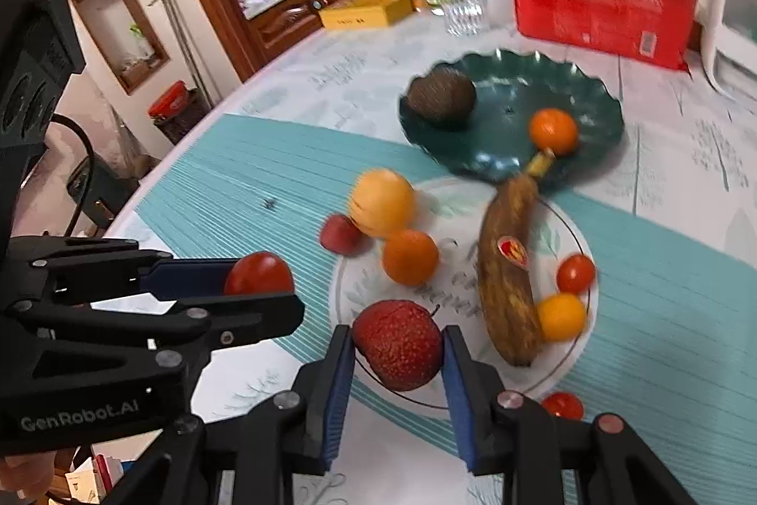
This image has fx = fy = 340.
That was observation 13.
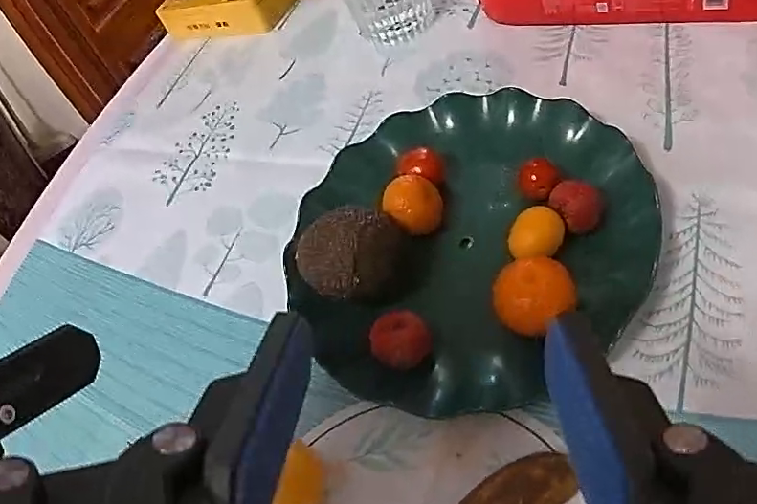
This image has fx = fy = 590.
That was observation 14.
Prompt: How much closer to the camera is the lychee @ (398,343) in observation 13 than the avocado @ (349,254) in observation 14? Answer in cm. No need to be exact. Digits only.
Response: 23

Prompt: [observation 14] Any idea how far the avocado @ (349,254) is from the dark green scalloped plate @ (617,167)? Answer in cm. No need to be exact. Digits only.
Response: 18

